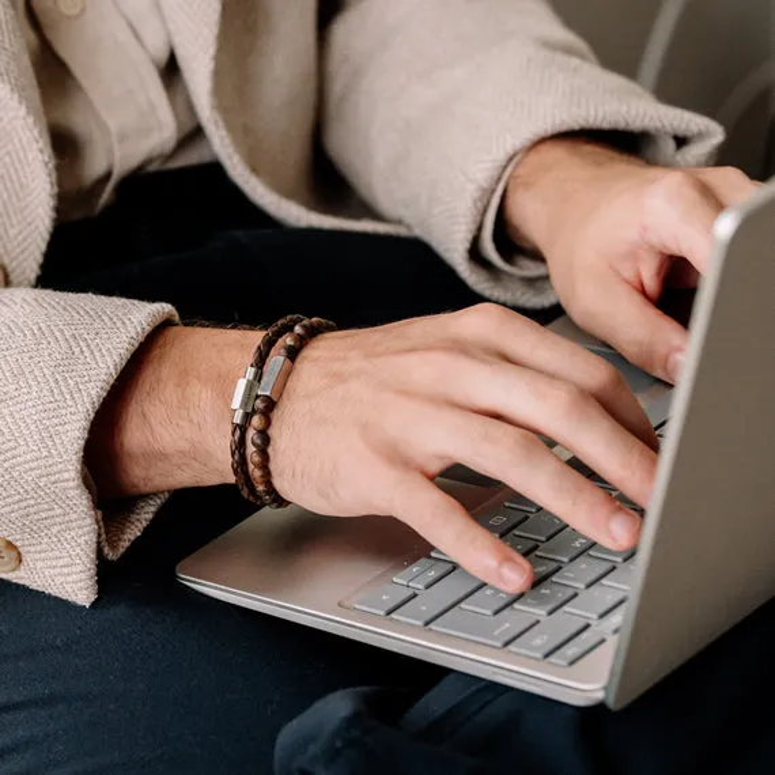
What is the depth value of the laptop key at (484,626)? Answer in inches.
26.1

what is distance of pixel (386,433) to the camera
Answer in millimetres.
699

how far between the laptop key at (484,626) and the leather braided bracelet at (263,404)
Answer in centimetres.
13.6

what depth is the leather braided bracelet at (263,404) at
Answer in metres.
0.741

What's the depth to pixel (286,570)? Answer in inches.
28.9

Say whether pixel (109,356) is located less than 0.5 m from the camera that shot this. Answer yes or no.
no

